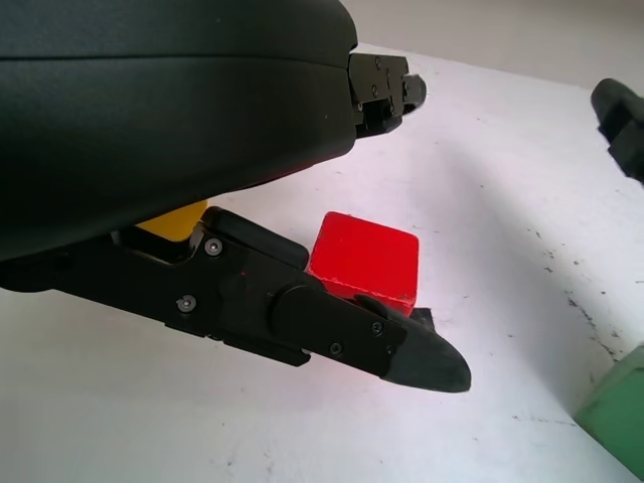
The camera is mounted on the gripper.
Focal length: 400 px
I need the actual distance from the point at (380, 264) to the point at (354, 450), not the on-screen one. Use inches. 2.9
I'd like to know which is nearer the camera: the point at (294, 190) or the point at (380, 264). point at (380, 264)
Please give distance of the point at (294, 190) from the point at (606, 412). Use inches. 8.0
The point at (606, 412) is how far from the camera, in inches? 6.5
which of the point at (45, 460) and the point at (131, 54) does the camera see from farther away point at (45, 460)
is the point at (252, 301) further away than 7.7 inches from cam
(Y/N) N
